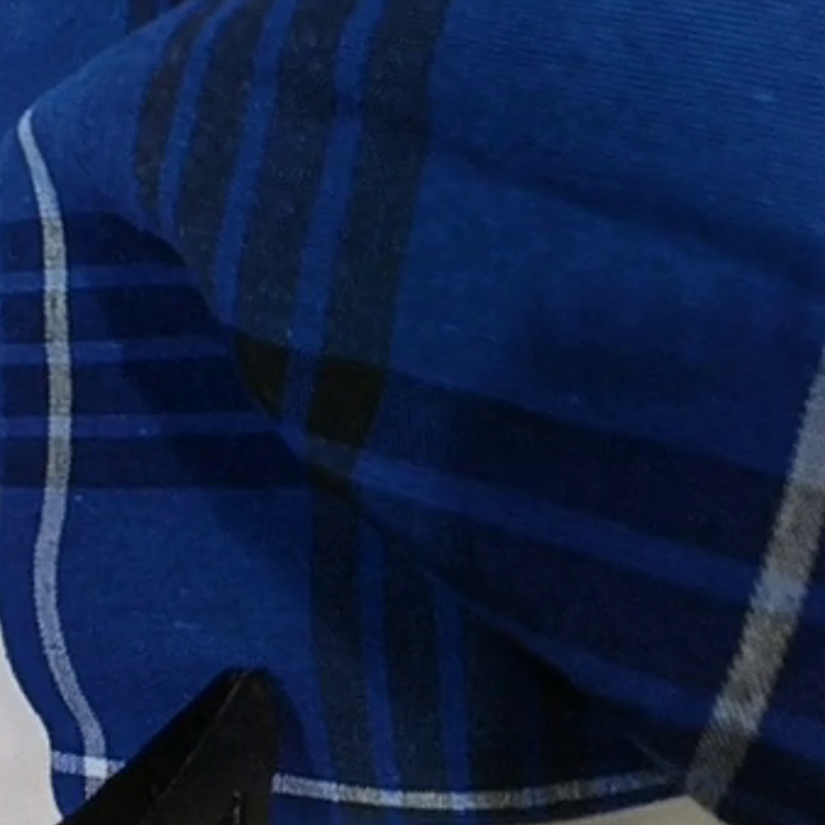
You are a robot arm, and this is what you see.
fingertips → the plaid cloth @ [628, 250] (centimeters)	6.8
